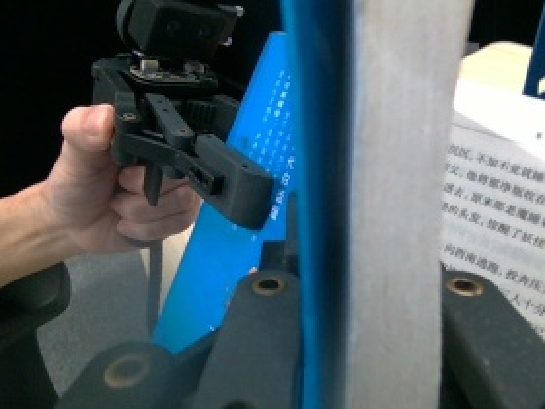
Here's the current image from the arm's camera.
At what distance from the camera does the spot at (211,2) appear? roughly 24.1 cm
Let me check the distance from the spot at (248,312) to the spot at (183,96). roughly 19.0 cm
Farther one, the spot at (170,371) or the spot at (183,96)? the spot at (183,96)
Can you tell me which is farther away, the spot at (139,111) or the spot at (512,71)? the spot at (512,71)
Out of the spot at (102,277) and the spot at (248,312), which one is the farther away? the spot at (102,277)
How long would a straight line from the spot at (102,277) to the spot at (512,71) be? roughly 151.2 cm
